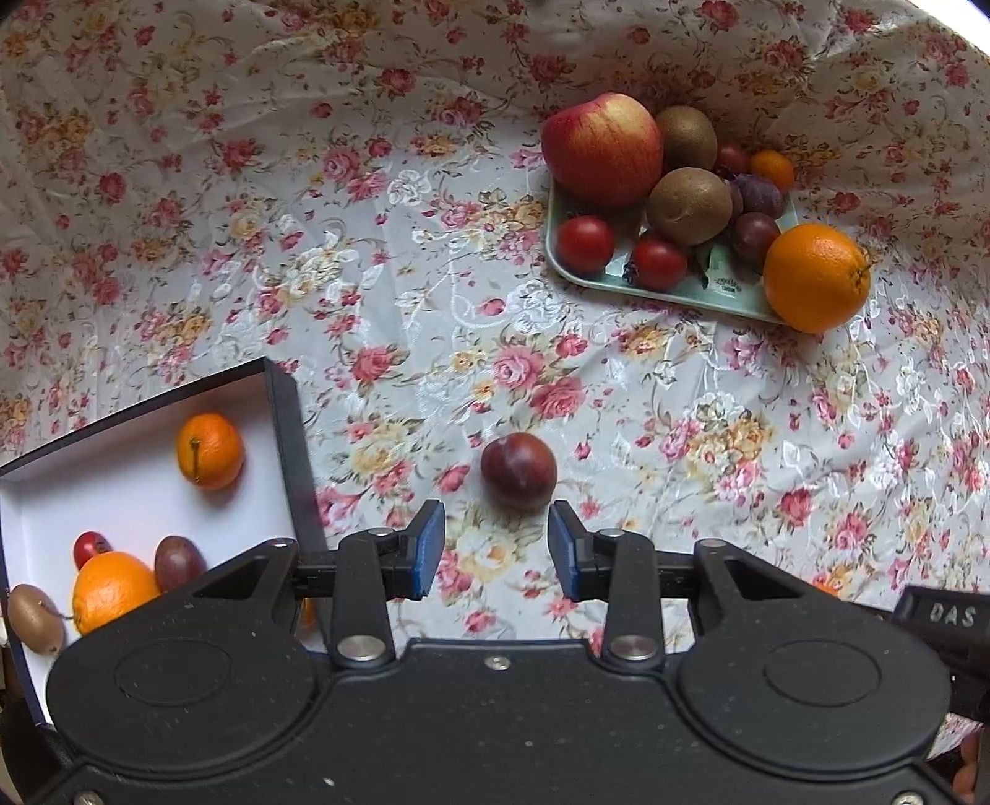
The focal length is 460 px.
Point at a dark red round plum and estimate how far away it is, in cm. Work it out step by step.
Position in the image: (518, 470)
Endpoints: (506, 436), (536, 512)
Size in the image = √((536 - 506)² + (512 - 436)²) = 82 px
True size ≈ 4.0 cm
Depth = focal length · true size / size in the image = 460 · 4.0 / 82 = 22.4 cm
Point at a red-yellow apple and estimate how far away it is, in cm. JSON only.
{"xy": [602, 148], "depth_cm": 22.2}
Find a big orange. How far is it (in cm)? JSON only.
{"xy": [815, 277], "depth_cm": 20.0}
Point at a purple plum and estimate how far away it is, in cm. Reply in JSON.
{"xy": [178, 562], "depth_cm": 19.5}
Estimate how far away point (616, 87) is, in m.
0.260
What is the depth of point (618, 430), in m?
0.243
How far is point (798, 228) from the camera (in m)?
0.211
